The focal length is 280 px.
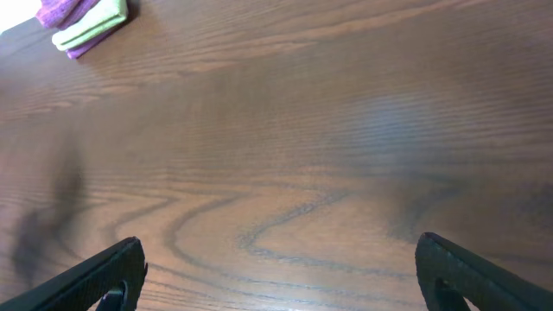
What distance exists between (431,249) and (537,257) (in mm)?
167

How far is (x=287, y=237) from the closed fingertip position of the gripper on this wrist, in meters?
0.164

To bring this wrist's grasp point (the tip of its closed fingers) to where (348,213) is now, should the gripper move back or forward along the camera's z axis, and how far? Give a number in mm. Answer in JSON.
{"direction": "forward", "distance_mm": 145}

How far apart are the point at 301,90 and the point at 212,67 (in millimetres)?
142

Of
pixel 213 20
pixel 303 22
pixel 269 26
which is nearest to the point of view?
pixel 303 22

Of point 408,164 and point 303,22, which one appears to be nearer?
point 408,164

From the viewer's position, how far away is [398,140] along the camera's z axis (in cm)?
24.6

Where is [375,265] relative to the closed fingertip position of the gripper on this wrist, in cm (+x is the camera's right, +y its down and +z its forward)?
(7.9, 5.2, 12.3)

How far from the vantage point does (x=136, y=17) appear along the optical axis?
0.520 metres

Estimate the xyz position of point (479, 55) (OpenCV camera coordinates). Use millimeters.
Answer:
(182, -87, 246)

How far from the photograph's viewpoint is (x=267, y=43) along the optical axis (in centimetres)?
35.5

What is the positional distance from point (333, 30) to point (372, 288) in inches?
10.52

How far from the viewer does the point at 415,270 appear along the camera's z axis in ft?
0.676

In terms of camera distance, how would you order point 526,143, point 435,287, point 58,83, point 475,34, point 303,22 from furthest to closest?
1. point 58,83
2. point 303,22
3. point 475,34
4. point 526,143
5. point 435,287

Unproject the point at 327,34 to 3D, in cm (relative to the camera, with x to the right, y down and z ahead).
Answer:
(6.1, -13.8, 32.2)

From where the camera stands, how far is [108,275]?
0.079 m

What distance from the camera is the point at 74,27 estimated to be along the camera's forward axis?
1.641ft

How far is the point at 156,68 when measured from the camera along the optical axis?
1.413 ft

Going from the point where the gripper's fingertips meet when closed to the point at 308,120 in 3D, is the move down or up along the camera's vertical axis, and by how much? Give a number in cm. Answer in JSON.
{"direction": "up", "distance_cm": 7.0}

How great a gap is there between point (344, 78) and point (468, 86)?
110mm

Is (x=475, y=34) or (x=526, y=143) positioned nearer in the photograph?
(x=526, y=143)

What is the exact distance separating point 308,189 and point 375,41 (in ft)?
0.566

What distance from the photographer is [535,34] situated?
234 millimetres

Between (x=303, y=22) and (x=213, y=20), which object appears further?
(x=213, y=20)

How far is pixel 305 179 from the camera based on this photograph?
26.7cm

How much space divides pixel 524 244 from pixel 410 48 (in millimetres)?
189

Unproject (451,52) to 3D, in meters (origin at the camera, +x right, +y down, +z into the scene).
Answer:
(0.164, -0.094, 0.257)
